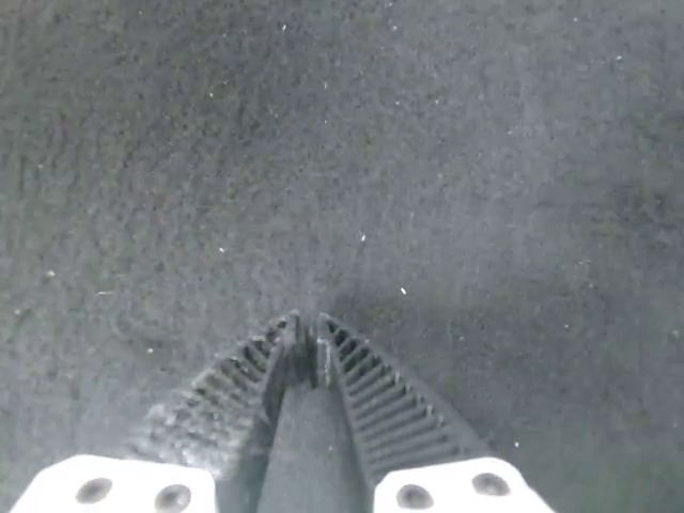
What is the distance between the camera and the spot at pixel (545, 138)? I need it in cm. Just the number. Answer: 16.0
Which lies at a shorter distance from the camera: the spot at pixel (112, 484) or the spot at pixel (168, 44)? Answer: spot at pixel (112, 484)
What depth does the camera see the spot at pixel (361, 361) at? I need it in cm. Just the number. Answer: 11.2
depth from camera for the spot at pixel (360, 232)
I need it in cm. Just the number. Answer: 14.6
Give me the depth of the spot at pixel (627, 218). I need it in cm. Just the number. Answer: 15.8
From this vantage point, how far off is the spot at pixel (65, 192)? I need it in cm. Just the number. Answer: 14.5
